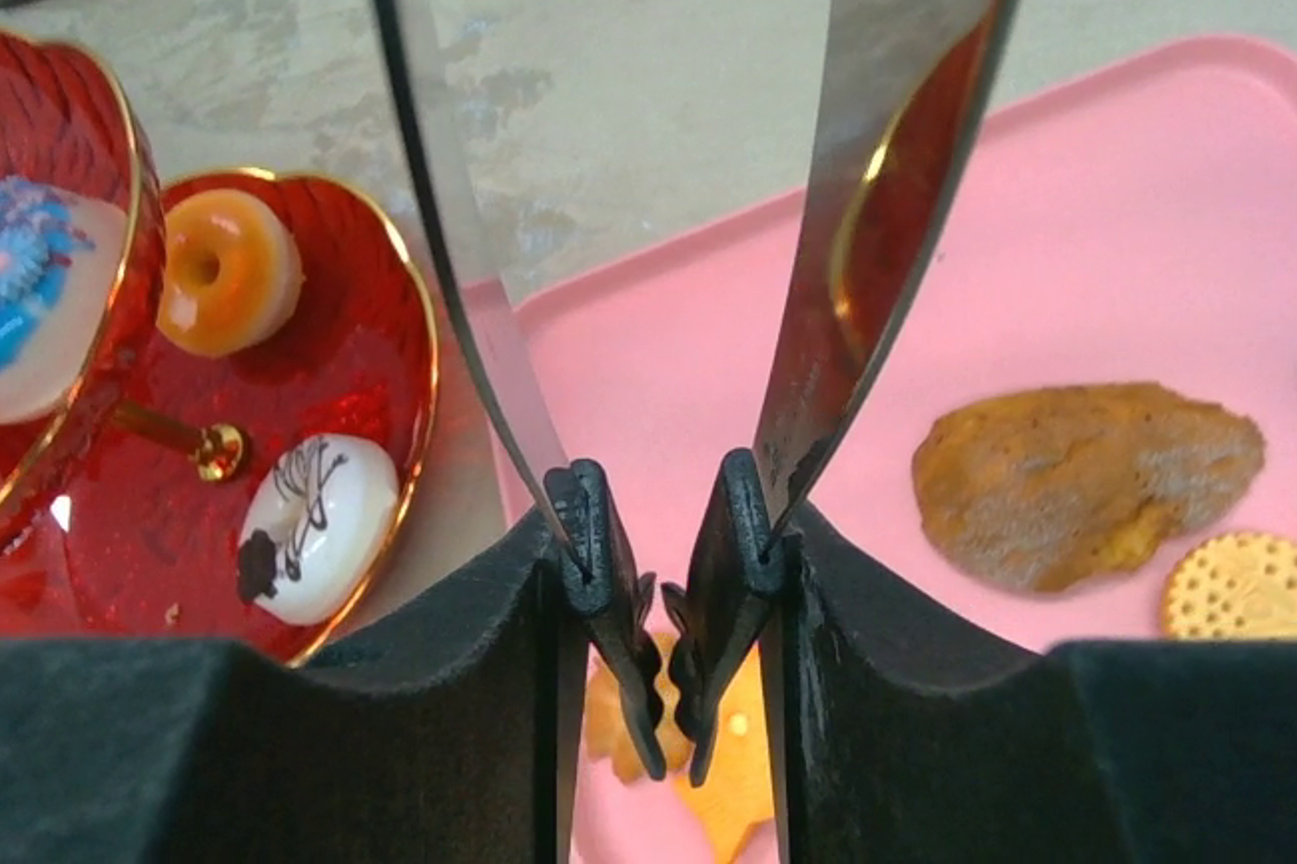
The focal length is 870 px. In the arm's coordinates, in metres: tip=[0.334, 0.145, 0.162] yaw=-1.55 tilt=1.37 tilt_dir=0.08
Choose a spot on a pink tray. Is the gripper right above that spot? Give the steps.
Pink tray: at (1192, 240)
Where the gripper would land: (818, 642)
Offset right in the picture: about 0.134 m
Offset up in the picture: about 0.120 m
Picture right, in the arm's axes = (cos(yaw), sin(yaw)) = (cos(-1.55), sin(-1.55)) = (0.021, -1.000)
Picture up, in the arm's axes = (-sin(yaw), cos(yaw)) = (1.000, 0.021)
Move = offset right * picture right + offset up * picture up = 0.134 * (0.021, -1.000) + 0.120 * (1.000, 0.021) = (0.123, -0.131) m
Goal = tip + move = (0.334, 0.145) + (0.123, -0.131) = (0.457, 0.014) m
Distance to move = sqrt(0.123^2 + (-0.131)^2) = 0.180 m
Lined up (within 0.02 m)? 0.180 >= 0.02, so no
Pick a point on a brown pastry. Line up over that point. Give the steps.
Brown pastry: at (1074, 473)
Where the gripper would land: (818, 642)
Offset right in the picture: about 0.080 m
Offset up in the picture: about 0.038 m
Picture right, in the arm's axes = (cos(yaw), sin(yaw)) = (cos(-1.55), sin(-1.55)) = (0.021, -1.000)
Picture up, in the arm's axes = (-sin(yaw), cos(yaw)) = (1.000, 0.021)
Move = offset right * picture right + offset up * picture up = 0.080 * (0.021, -1.000) + 0.038 * (1.000, 0.021) = (0.040, -0.079) m
Goal = tip + move = (0.334, 0.145) + (0.040, -0.079) = (0.374, 0.066) m
Distance to move = sqrt(0.040^2 + (-0.079)^2) = 0.089 m
Lined up before the move (within 0.02 m)? 0.089 >= 0.02, so no
